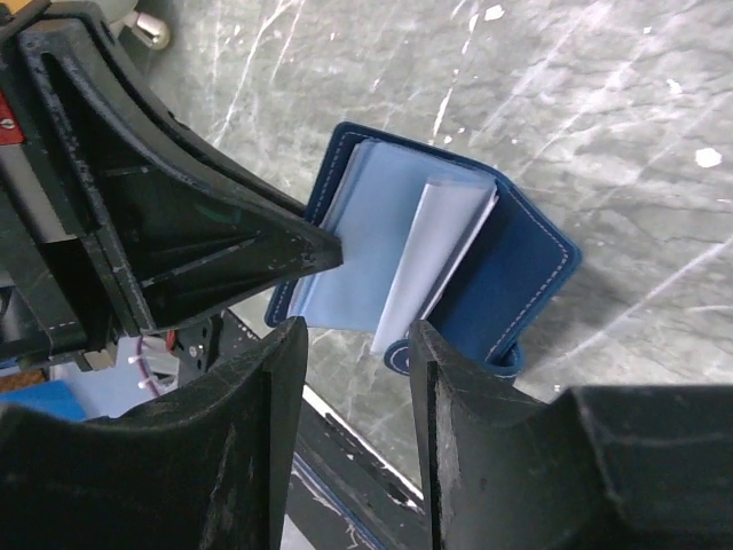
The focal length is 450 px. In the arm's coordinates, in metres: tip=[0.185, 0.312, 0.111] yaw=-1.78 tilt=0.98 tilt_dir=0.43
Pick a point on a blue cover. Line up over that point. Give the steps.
Blue cover: at (520, 258)
Spot straight below the gripper: (472, 291)
Offset right in the image ≈ 0.021 m
Offset up in the image ≈ 0.017 m
Image right, in the arm's axes = (cos(yaw), sin(yaw)) = (cos(-1.78), sin(-1.78)) = (-0.208, -0.978)
Image up, in the arm's axes = (-sin(yaw), cos(yaw)) = (0.978, -0.208)
Move = offset right × image right + offset up × image up = 0.021 × (-0.208, -0.978) + 0.017 × (0.978, -0.208) = (0.012, -0.024) m
Goal = tip + move = (0.185, 0.312) + (0.012, -0.024) = (0.197, 0.288) m
Distance to move = √(0.012² + (-0.024)²) = 0.027 m
Lined up before moving (within 0.02 m)? 0.027 ≥ 0.02, so no
